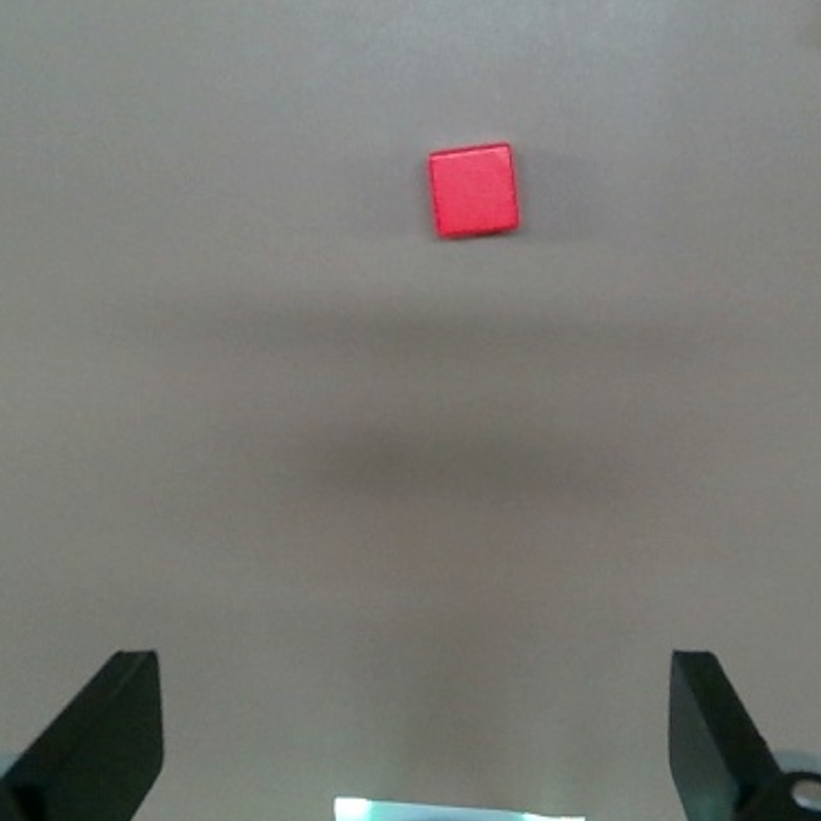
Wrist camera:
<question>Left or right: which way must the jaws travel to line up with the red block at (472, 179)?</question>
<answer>Going by the photo, right.</answer>
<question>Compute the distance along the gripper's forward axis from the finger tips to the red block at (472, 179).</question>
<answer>Still 35.8 centimetres.</answer>
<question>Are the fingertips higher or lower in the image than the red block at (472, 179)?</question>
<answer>The fingertips are lower in the image.</answer>
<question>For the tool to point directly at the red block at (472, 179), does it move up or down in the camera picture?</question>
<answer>Direction: up.</answer>
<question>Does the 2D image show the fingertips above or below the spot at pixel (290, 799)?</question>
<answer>The fingertips appear above the spot at pixel (290, 799) in the 2D image.</answer>
